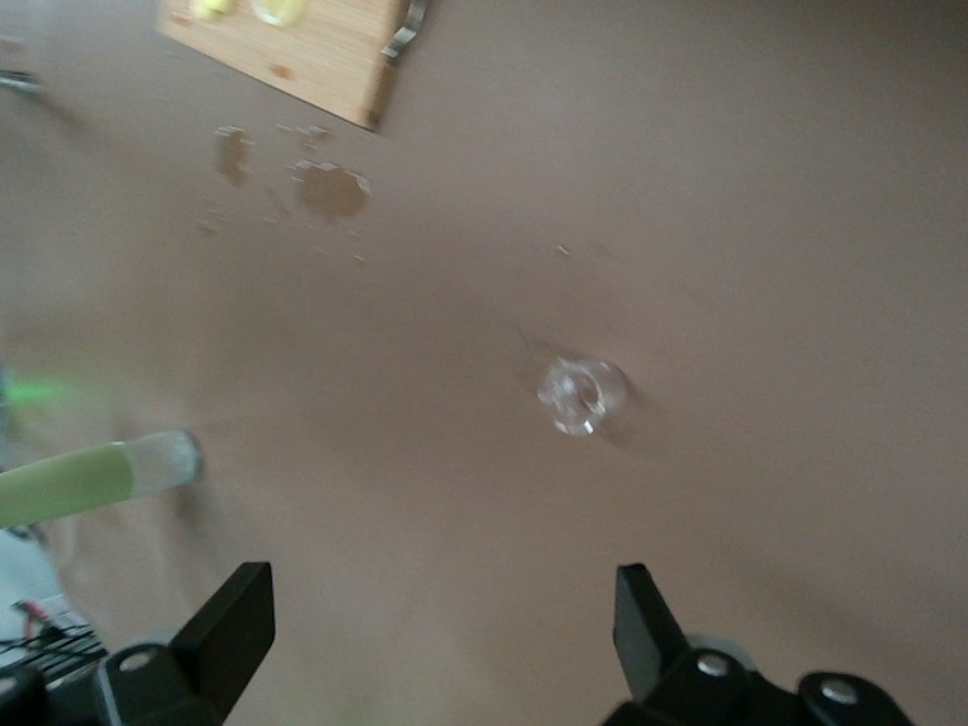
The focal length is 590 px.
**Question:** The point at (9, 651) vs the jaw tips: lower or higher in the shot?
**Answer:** lower

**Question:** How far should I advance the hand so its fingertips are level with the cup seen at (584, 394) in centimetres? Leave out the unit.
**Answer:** 31.0

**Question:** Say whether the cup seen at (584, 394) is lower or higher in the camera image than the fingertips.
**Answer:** higher

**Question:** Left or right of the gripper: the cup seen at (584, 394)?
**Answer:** right

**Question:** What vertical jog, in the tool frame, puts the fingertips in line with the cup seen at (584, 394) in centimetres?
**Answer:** up: 0.1

